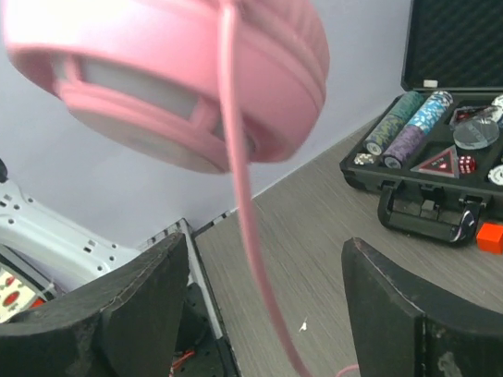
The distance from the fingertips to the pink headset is 7.8 centimetres.
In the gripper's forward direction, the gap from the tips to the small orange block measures 18.1 centimetres.
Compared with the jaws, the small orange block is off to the right.
